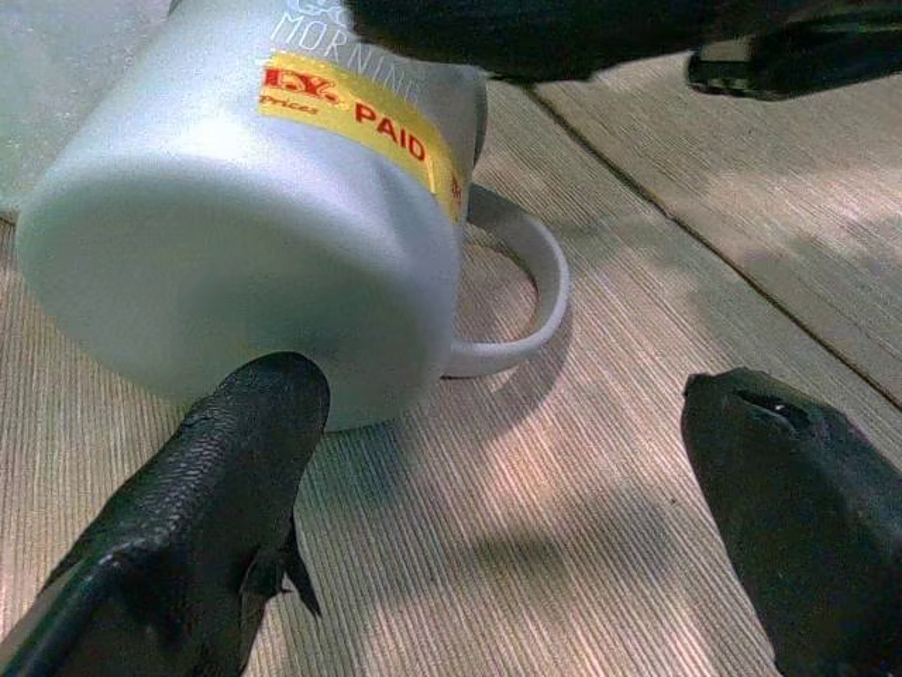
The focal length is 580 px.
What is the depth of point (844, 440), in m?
0.069
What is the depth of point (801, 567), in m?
0.068
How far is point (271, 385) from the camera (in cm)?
8.4
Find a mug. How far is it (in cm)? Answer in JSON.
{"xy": [264, 196], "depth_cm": 8.1}
